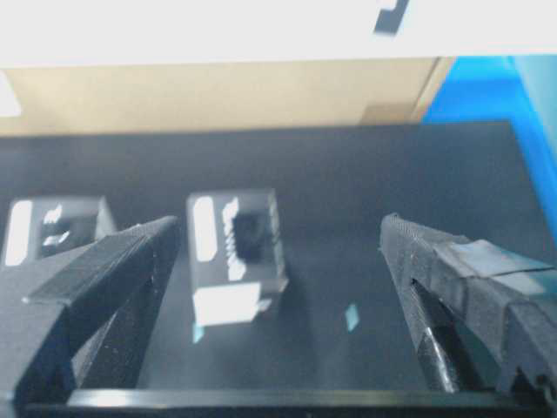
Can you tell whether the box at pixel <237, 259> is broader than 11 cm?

no

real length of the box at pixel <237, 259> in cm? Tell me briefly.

It measures roughly 8.0 cm.

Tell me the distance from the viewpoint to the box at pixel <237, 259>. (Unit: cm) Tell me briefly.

Estimated at 30.7 cm.

